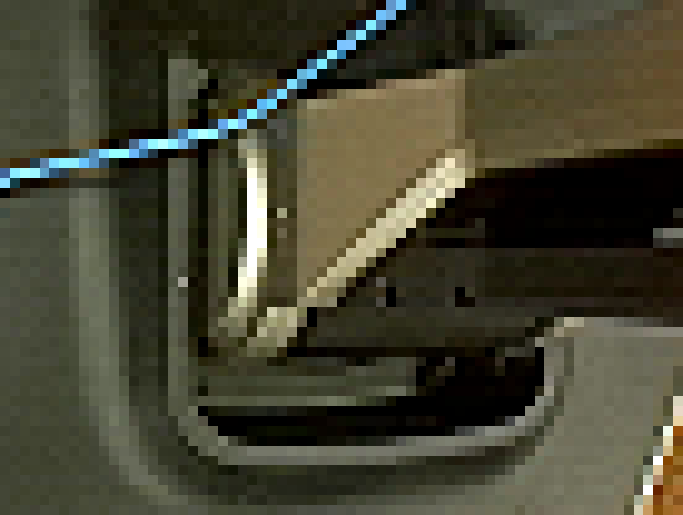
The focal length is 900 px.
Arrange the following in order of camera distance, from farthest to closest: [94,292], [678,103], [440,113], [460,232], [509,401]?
[509,401], [94,292], [460,232], [440,113], [678,103]

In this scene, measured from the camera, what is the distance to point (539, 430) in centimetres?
49.4

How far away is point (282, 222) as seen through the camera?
32.3 cm

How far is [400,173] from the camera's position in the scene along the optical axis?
0.280 m

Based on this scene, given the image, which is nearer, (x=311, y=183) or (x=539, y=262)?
(x=539, y=262)

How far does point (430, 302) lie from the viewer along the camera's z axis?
0.935 feet

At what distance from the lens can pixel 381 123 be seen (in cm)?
28.5

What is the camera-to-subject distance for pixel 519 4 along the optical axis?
20.47 inches

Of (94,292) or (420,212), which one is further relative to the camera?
(94,292)

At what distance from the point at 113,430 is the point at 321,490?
0.351 feet

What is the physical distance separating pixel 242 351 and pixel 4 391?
10.0 centimetres

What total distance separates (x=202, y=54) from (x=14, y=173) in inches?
5.00

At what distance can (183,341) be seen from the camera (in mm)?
364

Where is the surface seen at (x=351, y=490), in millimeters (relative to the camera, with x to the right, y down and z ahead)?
(4, 112, 430)

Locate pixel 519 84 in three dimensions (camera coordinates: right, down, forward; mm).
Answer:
(45, -45, 243)

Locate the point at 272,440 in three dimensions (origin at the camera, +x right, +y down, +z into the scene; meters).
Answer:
(-0.031, 0.081, 0.394)

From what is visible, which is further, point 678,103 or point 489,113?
point 489,113

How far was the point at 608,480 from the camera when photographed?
517 mm

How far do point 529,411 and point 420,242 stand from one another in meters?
0.199

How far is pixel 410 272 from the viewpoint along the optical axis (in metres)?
0.289

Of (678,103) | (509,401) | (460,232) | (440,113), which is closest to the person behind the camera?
(678,103)

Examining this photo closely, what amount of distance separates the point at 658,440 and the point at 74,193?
36.4 centimetres

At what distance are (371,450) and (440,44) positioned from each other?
0.232 m
